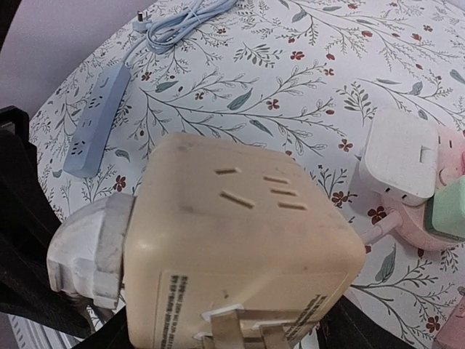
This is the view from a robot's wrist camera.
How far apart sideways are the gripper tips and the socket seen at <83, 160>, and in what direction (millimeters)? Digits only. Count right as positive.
-174

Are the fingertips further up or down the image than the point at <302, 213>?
Down.

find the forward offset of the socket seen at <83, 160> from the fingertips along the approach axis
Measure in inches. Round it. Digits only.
7

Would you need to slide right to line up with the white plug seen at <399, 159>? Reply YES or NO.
YES.

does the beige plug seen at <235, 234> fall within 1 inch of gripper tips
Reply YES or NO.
NO.

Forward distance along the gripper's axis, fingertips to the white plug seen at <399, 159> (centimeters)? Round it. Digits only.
6

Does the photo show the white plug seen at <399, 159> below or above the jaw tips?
Above.

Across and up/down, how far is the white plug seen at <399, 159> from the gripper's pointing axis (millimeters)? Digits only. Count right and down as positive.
107, -38

